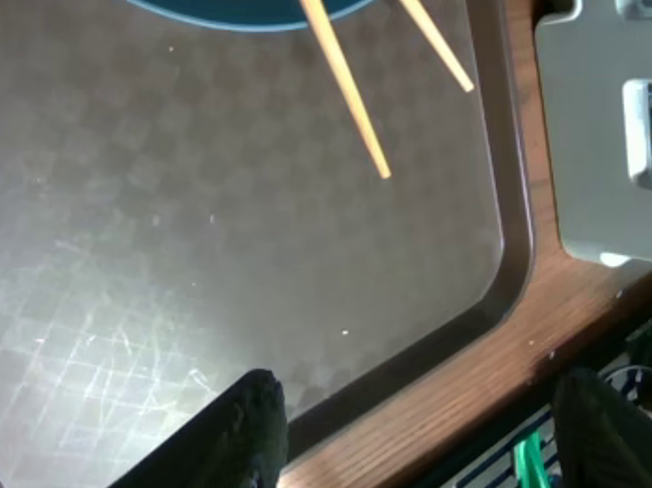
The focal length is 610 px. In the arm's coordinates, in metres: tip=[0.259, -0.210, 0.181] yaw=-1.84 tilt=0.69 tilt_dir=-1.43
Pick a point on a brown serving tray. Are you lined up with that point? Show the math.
Brown serving tray: pixel (114, 226)
Where the gripper would land if lowered straight down: (130, 192)
Gap right in the image ≈ -0.007 m
Gap up in the image ≈ -0.012 m
Image right, in the arm's axes = (cos(yaw), sin(yaw)) = (cos(-1.84), sin(-1.84)) = (-0.266, -0.964)
Image up, in the arm's axes = (-sin(yaw), cos(yaw)) = (0.964, -0.266)
Move = gap right × image right + gap up × image up = -0.007 × (-0.266, -0.964) + (-0.012) × (0.964, -0.266) = (-0.010, 0.010) m
Goal = tip + move = (0.259, -0.210) + (-0.010, 0.010) = (0.249, -0.200) m
Length of the move = √((-0.010)² + 0.010²) = 0.014 m
Lined up (within 0.02 m)? 0.014 < 0.02, so yes
